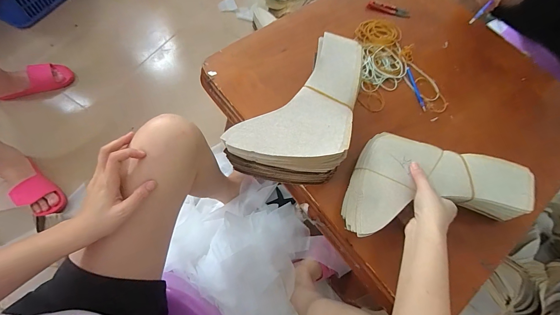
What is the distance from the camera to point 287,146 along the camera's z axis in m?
0.395

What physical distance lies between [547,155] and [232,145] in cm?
58.9

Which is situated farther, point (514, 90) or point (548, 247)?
point (548, 247)

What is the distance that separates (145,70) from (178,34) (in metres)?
0.206

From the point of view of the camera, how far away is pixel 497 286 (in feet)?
1.989

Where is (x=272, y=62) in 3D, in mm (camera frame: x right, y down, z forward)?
(-16, -198, 580)

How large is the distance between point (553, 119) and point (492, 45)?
20.0 cm

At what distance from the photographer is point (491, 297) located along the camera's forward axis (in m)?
0.619

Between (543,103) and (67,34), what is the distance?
154.6 cm

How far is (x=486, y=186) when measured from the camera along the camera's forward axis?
0.423 metres

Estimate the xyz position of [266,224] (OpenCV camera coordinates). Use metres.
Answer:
(-0.032, 0.161, 0.672)

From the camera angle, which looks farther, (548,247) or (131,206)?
(548,247)

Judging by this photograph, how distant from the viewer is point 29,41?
43.99 inches

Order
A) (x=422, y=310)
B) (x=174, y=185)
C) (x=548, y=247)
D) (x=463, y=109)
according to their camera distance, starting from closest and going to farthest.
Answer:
(x=422, y=310), (x=174, y=185), (x=463, y=109), (x=548, y=247)

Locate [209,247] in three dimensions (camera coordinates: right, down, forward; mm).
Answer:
(-182, 234, 722)

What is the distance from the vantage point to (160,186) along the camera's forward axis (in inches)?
16.20

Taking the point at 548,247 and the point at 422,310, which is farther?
the point at 548,247

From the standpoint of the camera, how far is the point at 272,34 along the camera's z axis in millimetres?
588

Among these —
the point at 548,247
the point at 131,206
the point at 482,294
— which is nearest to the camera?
the point at 131,206

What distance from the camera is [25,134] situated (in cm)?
92.0

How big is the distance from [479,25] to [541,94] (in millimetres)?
202

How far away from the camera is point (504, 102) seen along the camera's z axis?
0.574 m

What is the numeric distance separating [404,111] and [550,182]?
0.278 m
